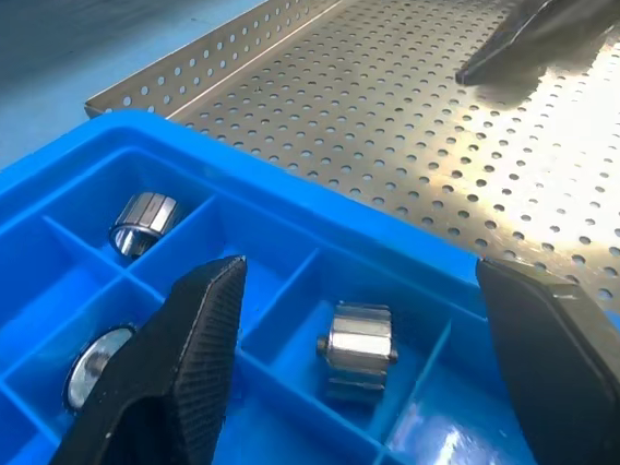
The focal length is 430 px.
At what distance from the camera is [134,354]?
0.066m

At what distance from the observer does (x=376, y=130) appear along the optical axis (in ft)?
0.948

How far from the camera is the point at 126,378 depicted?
0.062 meters

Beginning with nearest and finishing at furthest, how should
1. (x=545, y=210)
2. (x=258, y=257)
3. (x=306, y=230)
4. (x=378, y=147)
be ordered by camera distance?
(x=306, y=230) < (x=258, y=257) < (x=545, y=210) < (x=378, y=147)

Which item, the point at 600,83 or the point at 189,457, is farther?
the point at 600,83

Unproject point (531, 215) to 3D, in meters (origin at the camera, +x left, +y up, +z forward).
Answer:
(-0.119, 0.009, 0.229)

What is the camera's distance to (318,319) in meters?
0.181

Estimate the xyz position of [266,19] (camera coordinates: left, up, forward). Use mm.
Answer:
(39, 190, 377)

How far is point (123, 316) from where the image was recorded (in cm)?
17.0

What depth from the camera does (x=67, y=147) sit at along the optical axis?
0.627ft

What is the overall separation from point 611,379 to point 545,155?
23.8cm

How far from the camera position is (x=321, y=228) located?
0.539ft

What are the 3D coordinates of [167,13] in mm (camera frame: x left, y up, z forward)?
(148, 227, 437)

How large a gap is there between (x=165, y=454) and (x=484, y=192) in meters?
0.222

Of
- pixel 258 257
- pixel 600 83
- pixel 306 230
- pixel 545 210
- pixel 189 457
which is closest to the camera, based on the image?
pixel 189 457

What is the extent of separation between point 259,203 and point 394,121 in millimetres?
155

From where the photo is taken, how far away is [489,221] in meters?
0.228

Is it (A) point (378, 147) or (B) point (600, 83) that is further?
(B) point (600, 83)

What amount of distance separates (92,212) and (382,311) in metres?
0.143

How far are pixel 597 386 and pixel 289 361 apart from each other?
12.2 cm

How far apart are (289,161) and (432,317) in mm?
150

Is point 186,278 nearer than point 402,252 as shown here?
Yes

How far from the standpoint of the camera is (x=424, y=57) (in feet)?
1.162
